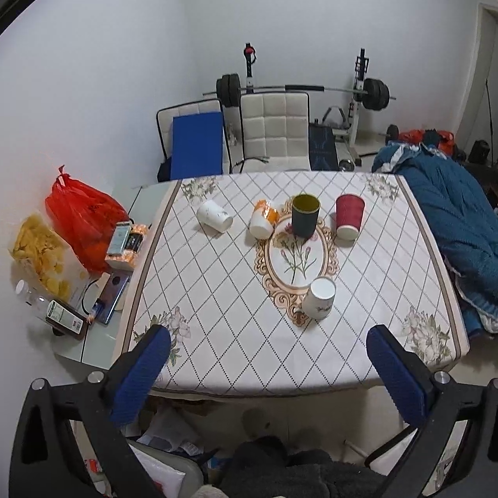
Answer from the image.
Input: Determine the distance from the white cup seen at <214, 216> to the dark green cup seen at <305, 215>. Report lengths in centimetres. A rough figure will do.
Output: 25
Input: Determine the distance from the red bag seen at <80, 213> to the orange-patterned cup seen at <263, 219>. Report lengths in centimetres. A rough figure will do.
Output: 54
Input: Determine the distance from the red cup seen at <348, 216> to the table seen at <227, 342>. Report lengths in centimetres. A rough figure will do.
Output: 44
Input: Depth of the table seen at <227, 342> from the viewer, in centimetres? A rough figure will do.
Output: 50
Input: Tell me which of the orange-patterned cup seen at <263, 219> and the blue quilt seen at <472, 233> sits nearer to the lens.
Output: orange-patterned cup
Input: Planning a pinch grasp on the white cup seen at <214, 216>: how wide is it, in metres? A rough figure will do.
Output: 0.07
